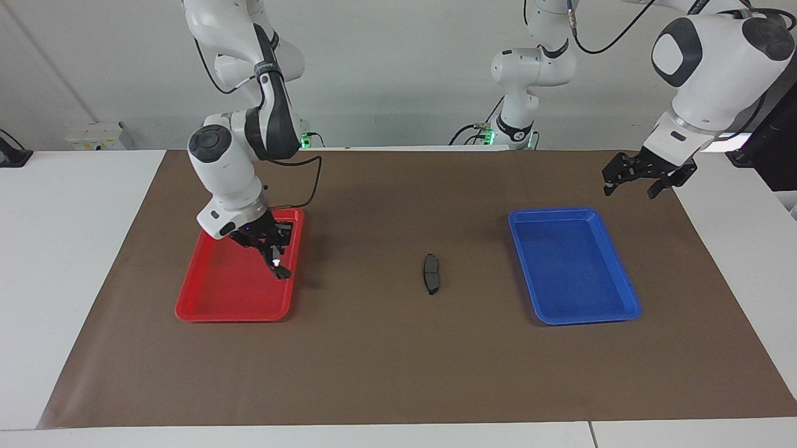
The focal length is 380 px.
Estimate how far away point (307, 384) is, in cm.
82.5
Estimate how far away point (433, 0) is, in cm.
147.6
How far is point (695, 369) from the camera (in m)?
0.860
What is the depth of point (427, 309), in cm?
92.9
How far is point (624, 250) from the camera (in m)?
1.036
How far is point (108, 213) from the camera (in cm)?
107.3
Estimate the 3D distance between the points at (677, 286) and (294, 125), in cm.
100.5
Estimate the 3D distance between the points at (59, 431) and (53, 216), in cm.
59.5
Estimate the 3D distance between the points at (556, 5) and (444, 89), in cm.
86.6
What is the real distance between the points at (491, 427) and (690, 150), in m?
0.619
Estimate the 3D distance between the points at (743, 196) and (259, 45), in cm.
141.7
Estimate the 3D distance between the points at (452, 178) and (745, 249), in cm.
82.7
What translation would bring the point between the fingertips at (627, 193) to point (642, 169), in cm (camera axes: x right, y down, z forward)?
-2.0, -3.8, -7.8
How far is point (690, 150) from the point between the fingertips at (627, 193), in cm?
20.8
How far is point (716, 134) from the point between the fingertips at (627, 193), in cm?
20.9
